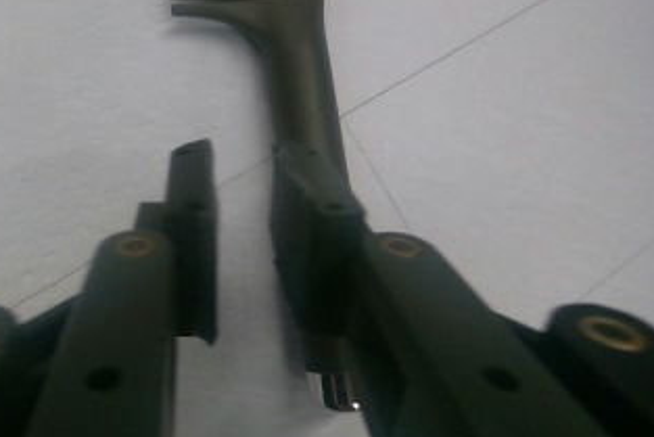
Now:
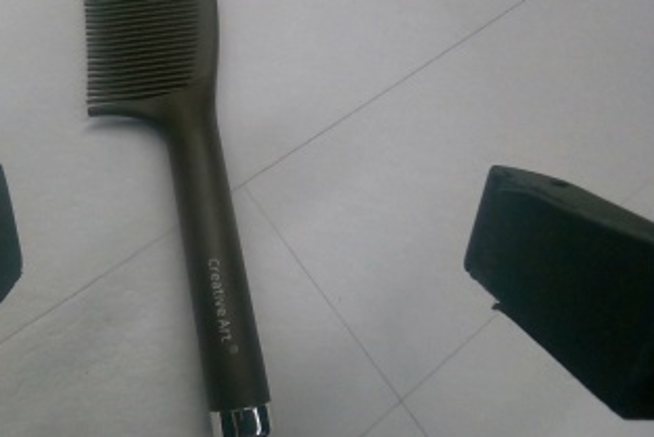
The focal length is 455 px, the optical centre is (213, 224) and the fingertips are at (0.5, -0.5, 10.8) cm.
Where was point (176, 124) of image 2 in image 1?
[279, 36]
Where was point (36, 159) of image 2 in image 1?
[105, 64]
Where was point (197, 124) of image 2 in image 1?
[304, 38]
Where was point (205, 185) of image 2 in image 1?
[313, 111]
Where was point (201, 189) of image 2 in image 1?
[308, 116]
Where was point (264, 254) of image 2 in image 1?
[361, 198]
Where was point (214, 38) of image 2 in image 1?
out of view
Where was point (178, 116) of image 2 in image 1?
[281, 26]
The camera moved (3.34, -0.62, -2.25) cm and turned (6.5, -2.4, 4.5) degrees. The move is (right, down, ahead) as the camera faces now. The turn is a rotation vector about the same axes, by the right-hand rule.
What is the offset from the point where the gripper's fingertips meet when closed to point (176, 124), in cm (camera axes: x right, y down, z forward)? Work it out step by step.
Match in image 1: (279, 36)
Lens distortion: small
With the camera's turn undone = (279, 36) rotated by (-6.5, 2.4, -4.5) degrees = (283, 88)
Parallax in x = 283 − 176 = 107 px
Pixels from centre = 283 − 213 = 70 px
Depth = (focal length × move right − pixels from centre × move ahead) ÷ parallax = (455 × 3.34 − 70 × (-2.25)) ÷ 107 = (1519.7 − (-157.5)) ÷ 107 = 1677.2 ÷ 107 = 15.7 cm
Right of the camera = (x − centre x) × depth ÷ focal length = (176 − 213) × 15.7 ÷ 455 = -1.3 cm
Down from the camera = (y − centre y) × depth ÷ focal length = (124 − 224) × 15.7 ÷ 455 = -3.5 cm
From the fingertips = (right, down, depth) − fingertips = (-1.3, -3.5, 15.7) − (0.5, -0.5, 10.8) = (-1.8, -3.0, 4.9) cm
If I closed now, would that point be between the fingertips? no
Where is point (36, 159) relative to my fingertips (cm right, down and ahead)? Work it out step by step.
Match in image 1: (105, 64)
Lens distortion: small
With the camera's turn undone = (105, 64) rotated by (-6.5, 2.4, -4.5) degrees = (118, 129)
Parallax in x = 118 − 36 = 82 px
Pixels from centre = 118 − 213 = -95 px
Depth = (focal length × move right − pixels from centre × move ahead) ÷ parallax = (455 × 3.34 − (-95) × (-2.25)) ÷ 82 = (1519.7 − 213.75) ÷ 82 = 1305.95 ÷ 82 = 15.9 cm
Right of the camera = (x − centre x) × depth ÷ focal length = (36 − 213) × 15.9 ÷ 455 = -6.2 cm
Down from the camera = (y − centre y) × depth ÷ focal length = (159 − 224) × 15.9 ÷ 455 = -2.3 cm
From the fingertips = (right, down, depth) − fingertips = (-6.2, -2.3, 15.9) − (0.5, -0.5, 10.8) = (-6.7, -1.8, 5.1) cm
If I closed now, would that point be between the fingertips? no
